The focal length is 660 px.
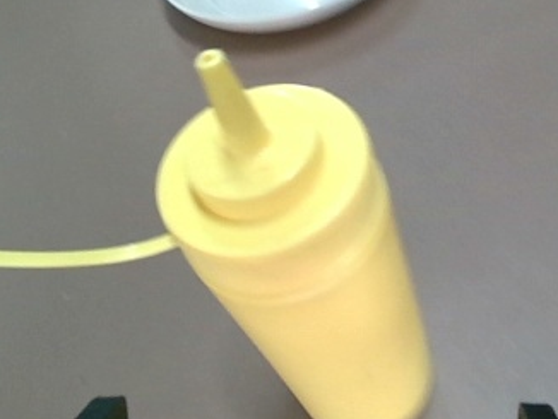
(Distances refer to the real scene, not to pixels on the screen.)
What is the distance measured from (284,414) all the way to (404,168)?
14.7 cm

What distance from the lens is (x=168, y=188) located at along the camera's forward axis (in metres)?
0.19

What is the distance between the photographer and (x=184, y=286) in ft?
1.21

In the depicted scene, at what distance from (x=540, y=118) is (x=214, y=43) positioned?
9.30 inches

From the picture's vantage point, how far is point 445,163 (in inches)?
14.30

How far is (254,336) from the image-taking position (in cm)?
20.9

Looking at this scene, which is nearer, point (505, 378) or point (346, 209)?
point (346, 209)

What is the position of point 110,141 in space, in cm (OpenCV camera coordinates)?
(-10.8, -4.5, 45.0)

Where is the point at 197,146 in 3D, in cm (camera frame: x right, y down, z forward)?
(-2.1, -1.7, 17.8)

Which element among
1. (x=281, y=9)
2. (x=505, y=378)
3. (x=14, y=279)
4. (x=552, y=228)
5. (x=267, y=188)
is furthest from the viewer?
(x=281, y=9)

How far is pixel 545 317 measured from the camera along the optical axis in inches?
11.72

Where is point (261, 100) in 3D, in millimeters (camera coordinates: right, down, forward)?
(-5, -30, 183)

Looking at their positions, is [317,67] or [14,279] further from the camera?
[317,67]

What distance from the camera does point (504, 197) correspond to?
0.34m

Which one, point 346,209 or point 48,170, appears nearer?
point 346,209

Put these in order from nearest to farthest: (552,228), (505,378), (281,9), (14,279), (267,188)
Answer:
(267,188) → (505,378) → (552,228) → (14,279) → (281,9)

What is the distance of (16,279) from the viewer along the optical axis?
15.96 inches

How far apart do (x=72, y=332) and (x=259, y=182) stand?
0.791 feet

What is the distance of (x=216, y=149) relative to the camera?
17.4 cm

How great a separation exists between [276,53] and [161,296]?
0.609ft

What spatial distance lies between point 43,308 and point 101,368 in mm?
57

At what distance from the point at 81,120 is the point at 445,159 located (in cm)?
25.2

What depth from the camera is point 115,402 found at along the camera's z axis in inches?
6.06
